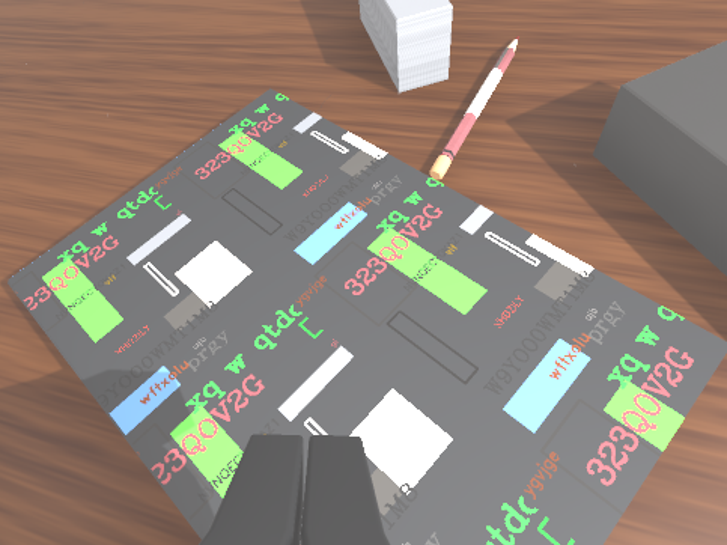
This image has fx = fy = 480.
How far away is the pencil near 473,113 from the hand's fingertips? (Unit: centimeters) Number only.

21.9

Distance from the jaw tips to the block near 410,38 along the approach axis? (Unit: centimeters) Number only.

20.1

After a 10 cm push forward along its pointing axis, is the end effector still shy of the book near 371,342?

Nope.

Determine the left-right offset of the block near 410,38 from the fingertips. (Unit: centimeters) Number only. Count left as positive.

-4.5

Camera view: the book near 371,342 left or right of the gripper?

right

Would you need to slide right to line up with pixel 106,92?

Nope.

